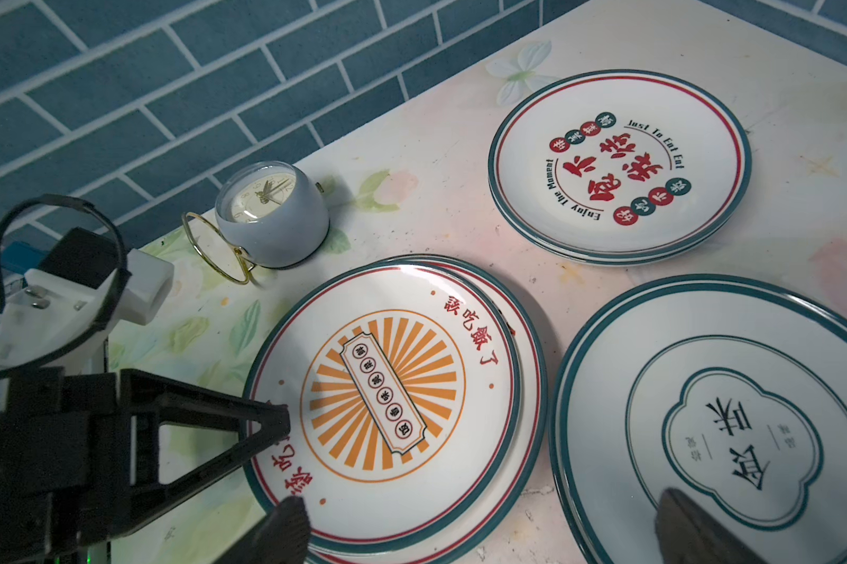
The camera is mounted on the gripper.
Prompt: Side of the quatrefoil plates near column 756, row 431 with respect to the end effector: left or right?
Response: Right.

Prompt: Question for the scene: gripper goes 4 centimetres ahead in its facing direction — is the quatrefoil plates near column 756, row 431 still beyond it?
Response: Yes.

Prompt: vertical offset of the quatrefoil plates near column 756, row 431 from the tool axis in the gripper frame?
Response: 5.9 centimetres down.

